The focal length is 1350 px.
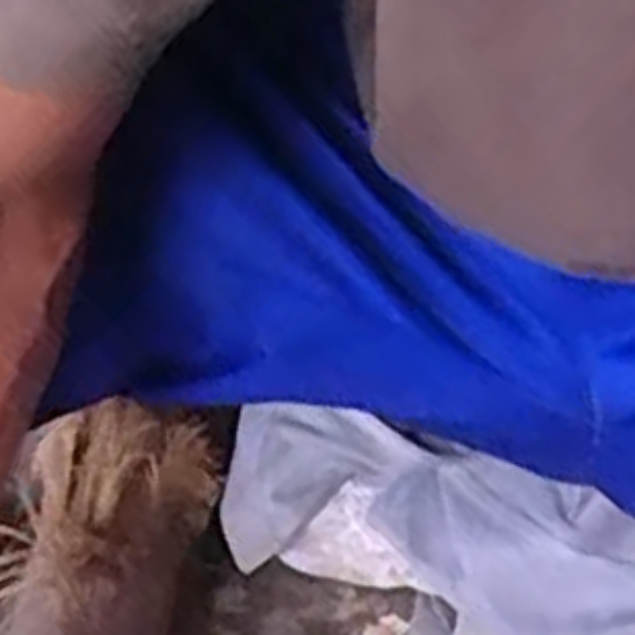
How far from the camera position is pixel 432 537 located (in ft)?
1.98

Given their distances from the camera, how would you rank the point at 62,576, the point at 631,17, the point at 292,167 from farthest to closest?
the point at 62,576 → the point at 292,167 → the point at 631,17

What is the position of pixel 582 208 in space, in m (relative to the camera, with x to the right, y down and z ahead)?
(0.062, -0.025, 0.322)

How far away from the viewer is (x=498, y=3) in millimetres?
265

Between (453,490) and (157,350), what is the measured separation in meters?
0.16

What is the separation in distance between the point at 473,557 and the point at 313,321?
0.514ft

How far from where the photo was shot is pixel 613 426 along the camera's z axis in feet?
1.58

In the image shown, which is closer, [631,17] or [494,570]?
[631,17]

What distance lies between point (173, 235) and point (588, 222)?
0.20 meters

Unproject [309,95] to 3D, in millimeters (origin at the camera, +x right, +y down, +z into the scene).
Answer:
(-3, -80, 488)

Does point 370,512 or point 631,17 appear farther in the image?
point 370,512

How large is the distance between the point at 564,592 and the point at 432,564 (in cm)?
5.8

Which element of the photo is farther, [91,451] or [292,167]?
[91,451]

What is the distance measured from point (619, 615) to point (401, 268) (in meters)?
0.19

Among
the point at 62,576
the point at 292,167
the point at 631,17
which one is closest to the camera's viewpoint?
the point at 631,17

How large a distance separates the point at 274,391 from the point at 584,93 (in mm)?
262

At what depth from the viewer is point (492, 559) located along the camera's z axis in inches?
23.39

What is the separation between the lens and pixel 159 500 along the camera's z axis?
61.9 cm

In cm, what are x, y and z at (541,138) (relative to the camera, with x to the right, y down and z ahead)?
(4.8, -3.9, 29.9)

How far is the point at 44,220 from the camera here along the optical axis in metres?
0.41

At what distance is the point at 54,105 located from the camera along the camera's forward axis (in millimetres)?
333

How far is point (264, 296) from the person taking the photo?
1.633 ft

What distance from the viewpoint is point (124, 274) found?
49.1cm
